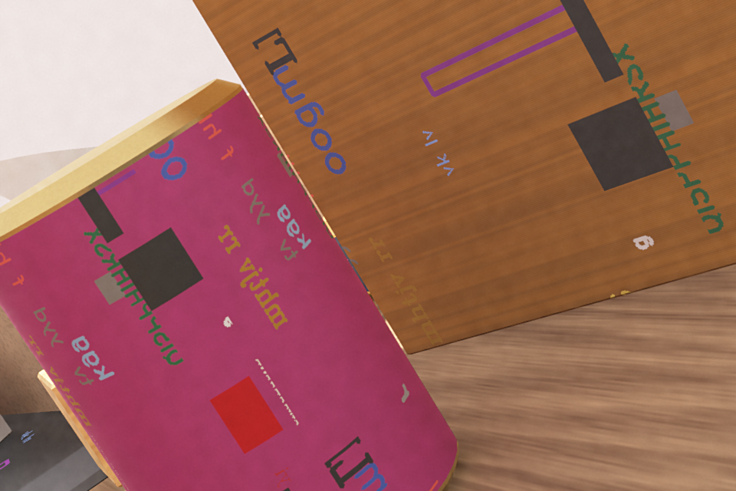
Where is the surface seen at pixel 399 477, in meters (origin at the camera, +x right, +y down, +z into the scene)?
(0.007, 0.052, 0.286)

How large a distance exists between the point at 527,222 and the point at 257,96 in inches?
3.67

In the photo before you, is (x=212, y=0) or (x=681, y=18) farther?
(x=212, y=0)

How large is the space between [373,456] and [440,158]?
0.111 metres

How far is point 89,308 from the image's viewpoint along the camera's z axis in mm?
268

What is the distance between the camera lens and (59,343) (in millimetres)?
276

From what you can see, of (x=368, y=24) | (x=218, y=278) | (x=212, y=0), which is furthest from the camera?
(x=212, y=0)

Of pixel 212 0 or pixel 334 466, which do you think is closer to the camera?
pixel 334 466

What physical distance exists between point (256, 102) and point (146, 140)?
0.427 feet

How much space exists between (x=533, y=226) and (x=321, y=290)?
0.096 metres

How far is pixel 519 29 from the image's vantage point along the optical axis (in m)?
0.331

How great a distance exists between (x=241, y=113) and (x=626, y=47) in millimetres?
100

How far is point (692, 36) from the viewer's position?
1.006 ft

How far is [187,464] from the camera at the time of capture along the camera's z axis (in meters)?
0.276

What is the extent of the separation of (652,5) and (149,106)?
10.134 feet

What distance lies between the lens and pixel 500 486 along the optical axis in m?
0.290

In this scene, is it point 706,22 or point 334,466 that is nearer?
point 334,466

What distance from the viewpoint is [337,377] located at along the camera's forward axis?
0.921 ft

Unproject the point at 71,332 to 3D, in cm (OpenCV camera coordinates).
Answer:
(-6.3, 1.9, 27.2)

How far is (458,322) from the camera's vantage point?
393 millimetres

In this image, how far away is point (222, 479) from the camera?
0.904 ft

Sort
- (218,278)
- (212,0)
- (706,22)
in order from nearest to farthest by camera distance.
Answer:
1. (218,278)
2. (706,22)
3. (212,0)

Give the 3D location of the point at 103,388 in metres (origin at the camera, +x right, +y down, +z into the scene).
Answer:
(-0.057, 0.031, 0.276)
